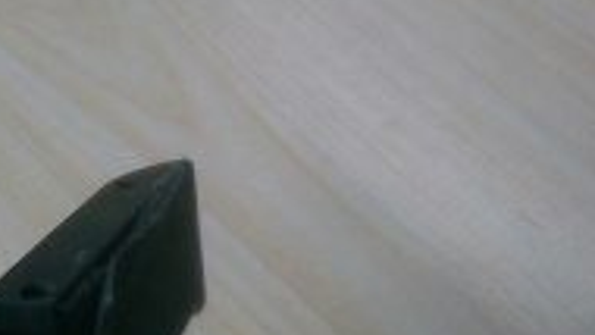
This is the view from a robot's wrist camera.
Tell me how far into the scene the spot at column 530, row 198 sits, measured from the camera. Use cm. It's about 13.7 cm away.
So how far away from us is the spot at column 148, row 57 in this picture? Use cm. About 17.0 cm.
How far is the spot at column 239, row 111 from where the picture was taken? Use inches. 6.3 in, roughly.
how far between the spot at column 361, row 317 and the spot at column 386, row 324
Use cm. About 0.5 cm.
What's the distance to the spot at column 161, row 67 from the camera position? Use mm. The depth is 168 mm.
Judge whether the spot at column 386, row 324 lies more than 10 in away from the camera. No
